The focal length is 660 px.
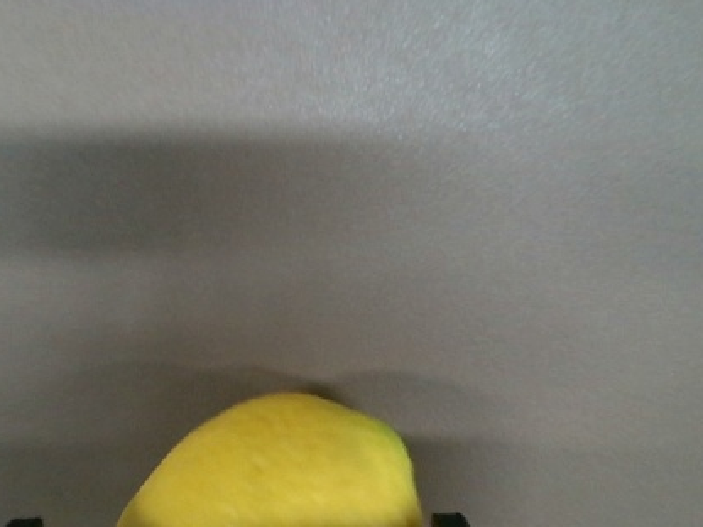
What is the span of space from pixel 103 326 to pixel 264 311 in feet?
0.12

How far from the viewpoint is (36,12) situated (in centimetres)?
13.5

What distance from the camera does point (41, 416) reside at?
0.15 m

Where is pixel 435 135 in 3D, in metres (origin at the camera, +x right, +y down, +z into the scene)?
(0.018, -0.028, 0.145)

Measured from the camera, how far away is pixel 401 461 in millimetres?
141

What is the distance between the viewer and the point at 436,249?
0.15 metres

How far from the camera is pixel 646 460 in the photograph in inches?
6.33

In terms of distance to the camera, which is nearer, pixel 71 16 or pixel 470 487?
pixel 71 16

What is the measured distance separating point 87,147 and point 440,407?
3.93 inches

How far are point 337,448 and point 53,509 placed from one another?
0.251ft

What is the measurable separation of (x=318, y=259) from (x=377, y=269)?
0.01 metres

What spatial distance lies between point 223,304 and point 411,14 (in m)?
0.07

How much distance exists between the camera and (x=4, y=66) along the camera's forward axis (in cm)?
13.6

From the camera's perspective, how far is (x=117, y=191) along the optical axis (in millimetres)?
142

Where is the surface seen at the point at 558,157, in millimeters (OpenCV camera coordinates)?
(45, -23, 148)

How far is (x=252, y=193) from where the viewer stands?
14.4 cm

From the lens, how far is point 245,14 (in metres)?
0.14

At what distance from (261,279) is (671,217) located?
0.302ft

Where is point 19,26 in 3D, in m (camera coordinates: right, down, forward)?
(-0.071, -0.051, 0.135)
